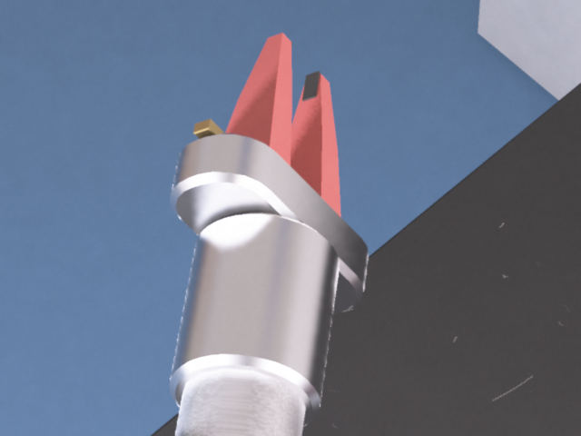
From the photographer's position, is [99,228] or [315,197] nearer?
[315,197]

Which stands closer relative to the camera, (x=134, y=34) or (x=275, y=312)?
(x=275, y=312)

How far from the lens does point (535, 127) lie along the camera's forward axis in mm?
1308

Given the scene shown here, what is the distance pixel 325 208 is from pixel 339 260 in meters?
0.024

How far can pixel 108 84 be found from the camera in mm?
2316

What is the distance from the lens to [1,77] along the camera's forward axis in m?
2.325

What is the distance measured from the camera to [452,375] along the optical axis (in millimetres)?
1223

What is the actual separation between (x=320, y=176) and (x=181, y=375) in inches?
5.23

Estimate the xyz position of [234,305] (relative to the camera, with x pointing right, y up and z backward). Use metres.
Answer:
(-0.023, -0.037, -0.886)

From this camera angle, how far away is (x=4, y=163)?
2267 millimetres

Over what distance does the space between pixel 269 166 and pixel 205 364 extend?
94 millimetres

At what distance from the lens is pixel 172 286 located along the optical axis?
2.184m

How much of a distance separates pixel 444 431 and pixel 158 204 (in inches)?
41.86

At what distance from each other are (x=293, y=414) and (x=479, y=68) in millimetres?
1468

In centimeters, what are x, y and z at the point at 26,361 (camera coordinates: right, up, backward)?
(-26.6, -14.5, -214.5)

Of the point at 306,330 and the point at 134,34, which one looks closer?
the point at 306,330

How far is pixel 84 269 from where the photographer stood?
219.8cm

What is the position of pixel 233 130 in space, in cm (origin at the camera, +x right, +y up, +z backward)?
(-2.6, 4.0, -95.8)

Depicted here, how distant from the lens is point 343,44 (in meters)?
2.333

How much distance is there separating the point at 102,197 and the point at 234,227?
1.341 meters

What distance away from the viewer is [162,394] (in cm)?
212.1
